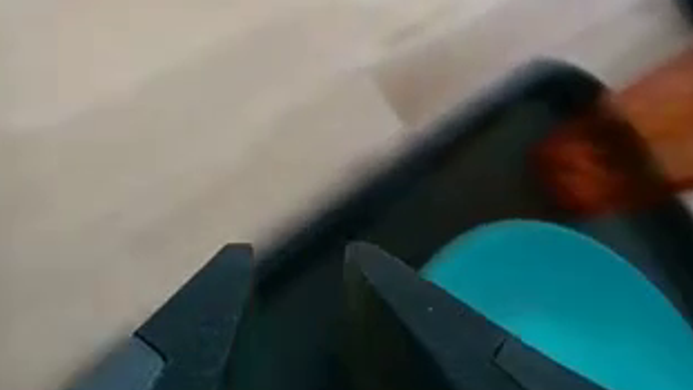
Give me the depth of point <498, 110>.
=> 45.5 centimeters.
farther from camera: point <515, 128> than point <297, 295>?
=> Yes.
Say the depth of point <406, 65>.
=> 44.3 centimeters.
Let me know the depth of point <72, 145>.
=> 30.6 centimeters.
